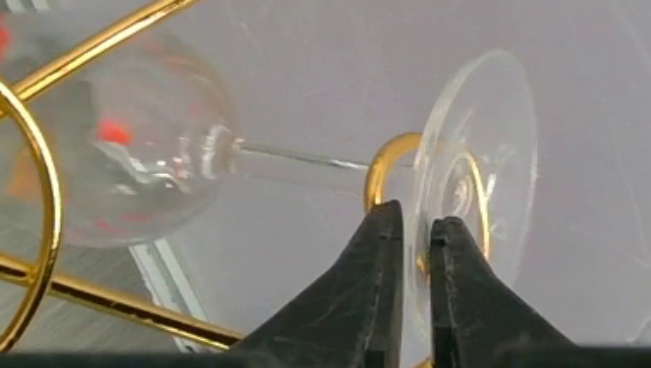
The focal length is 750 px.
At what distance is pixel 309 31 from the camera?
14.21 inches

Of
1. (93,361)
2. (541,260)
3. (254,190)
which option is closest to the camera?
(93,361)

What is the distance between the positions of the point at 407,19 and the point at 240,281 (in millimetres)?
267

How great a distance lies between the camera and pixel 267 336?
0.276 ft

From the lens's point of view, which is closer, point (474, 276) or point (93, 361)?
point (93, 361)

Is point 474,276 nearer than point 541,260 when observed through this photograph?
Yes

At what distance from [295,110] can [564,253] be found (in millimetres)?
158

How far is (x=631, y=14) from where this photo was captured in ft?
0.824

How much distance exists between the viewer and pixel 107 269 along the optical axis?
0.489 metres

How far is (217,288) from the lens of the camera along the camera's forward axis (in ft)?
1.766

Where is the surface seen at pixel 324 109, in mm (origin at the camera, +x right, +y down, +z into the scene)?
(1, -39, 384)

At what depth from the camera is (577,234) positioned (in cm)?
32.2

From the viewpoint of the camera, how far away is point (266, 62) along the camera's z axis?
0.393 m

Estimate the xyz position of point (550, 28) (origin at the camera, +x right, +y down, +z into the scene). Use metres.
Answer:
(0.087, -0.060, 0.276)

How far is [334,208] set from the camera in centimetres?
42.2

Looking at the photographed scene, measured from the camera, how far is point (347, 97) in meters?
0.369

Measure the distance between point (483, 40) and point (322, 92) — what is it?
10.3 centimetres

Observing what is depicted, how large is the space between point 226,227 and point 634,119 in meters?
0.299

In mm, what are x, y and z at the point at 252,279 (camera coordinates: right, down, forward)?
(-47, 64, 519)

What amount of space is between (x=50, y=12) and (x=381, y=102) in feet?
0.681

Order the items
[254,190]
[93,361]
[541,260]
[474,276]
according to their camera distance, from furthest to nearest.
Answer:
[254,190] > [541,260] > [474,276] > [93,361]

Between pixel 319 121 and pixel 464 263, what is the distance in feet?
0.947
